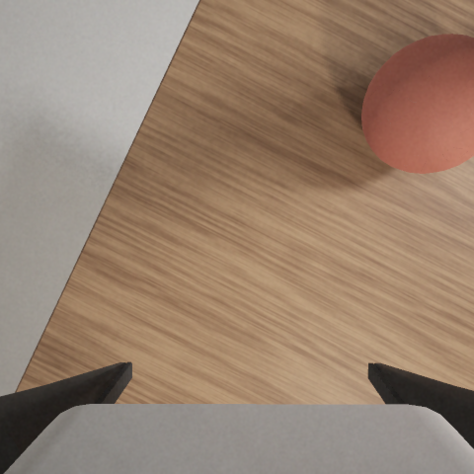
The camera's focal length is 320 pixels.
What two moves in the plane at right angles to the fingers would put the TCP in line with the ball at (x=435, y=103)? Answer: right by 9 cm and up by 10 cm
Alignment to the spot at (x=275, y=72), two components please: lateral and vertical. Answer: right by 2 cm and up by 14 cm
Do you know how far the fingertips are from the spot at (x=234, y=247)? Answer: 12 cm
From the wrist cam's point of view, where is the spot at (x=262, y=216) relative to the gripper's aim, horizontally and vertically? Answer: right by 1 cm and up by 5 cm
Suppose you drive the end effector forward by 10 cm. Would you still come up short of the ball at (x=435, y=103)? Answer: no
